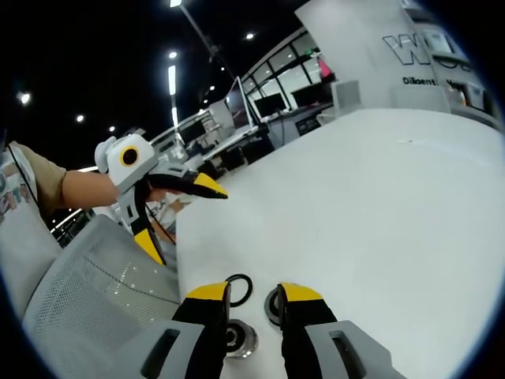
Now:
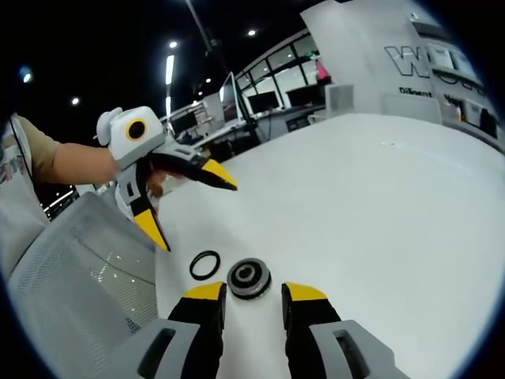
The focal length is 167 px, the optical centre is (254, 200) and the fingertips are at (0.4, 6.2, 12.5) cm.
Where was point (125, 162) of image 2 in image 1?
[124, 186]
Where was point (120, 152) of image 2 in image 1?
[118, 178]
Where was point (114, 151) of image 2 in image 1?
[113, 177]
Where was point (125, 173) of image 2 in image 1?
[125, 196]
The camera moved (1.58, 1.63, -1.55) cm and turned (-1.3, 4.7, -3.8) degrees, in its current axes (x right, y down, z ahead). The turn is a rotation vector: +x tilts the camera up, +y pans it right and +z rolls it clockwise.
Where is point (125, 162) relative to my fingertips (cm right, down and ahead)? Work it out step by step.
In image 1: (124, 186)
Lens distortion: too large to triangulate
Depth by eye ≈ 16.2 cm
Right of the camera ≈ -16.3 cm
Down from the camera ≈ -4.9 cm
Offset = (right, down, depth) − fingertips = (-16.3, -4.9, 16.2) − (0.4, 6.2, 12.5) = (-16.7, -11.1, 3.7) cm
Between the fingers? no
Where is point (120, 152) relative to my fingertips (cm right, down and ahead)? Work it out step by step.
In image 1: (118, 178)
Lens distortion: too large to triangulate
Depth by eye ≈ 14.8 cm
Right of the camera ≈ -16.2 cm
Down from the camera ≈ -5.8 cm
Offset = (right, down, depth) − fingertips = (-16.2, -5.8, 14.8) − (0.4, 6.2, 12.5) = (-16.6, -12.0, 2.3) cm
Between the fingers? no
